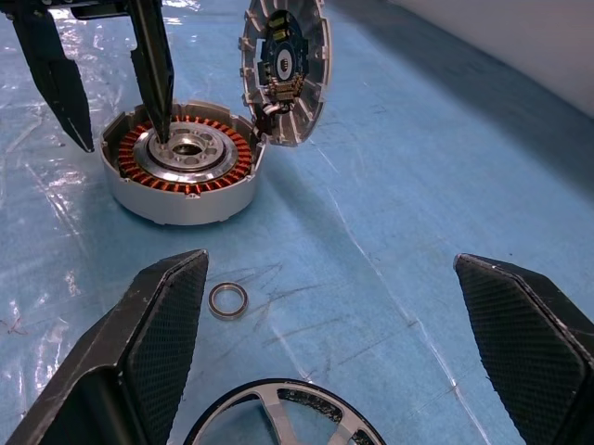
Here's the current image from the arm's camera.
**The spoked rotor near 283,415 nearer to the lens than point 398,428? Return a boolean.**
True

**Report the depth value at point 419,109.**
The camera is 38 cm from point 419,109.

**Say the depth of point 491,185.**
The depth is 31 cm.

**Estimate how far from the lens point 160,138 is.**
Roughly 21 cm from the viewpoint.

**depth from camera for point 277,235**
22 cm, roughly.

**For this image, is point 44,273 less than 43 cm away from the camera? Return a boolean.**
True

